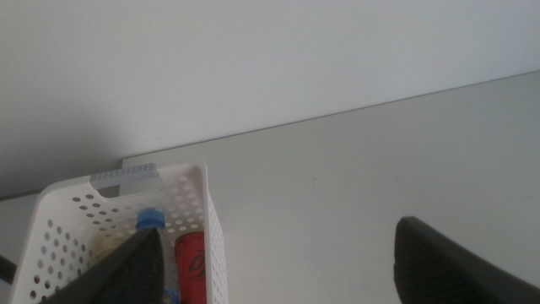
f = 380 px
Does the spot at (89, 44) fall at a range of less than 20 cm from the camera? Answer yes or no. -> No
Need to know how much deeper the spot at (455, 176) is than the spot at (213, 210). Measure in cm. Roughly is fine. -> About 8 cm
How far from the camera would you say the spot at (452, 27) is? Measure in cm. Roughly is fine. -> About 50 cm
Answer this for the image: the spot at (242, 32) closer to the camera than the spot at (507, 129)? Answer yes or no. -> Yes
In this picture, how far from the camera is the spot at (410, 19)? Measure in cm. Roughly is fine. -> About 48 cm
